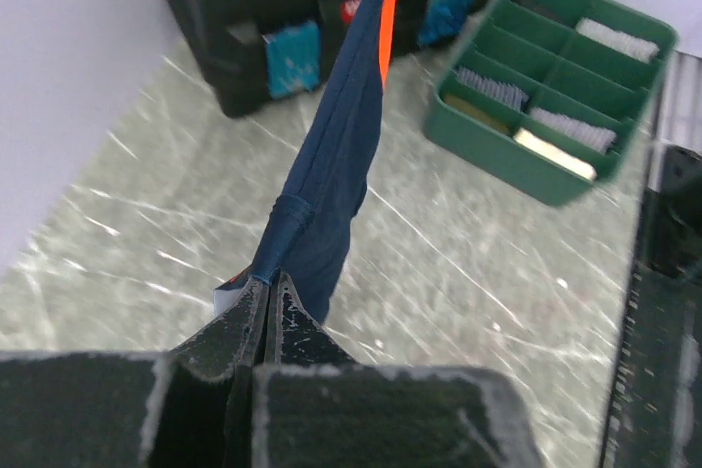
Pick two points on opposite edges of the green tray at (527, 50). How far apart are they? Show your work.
Real span ≈ 23.4 cm
Edges: (465, 43), (635, 128)
Span in the image = √((635 − 465)² + (128 − 43)²) = 190 px
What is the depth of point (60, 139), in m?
0.530
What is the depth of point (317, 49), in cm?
51.8
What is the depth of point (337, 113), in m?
0.159
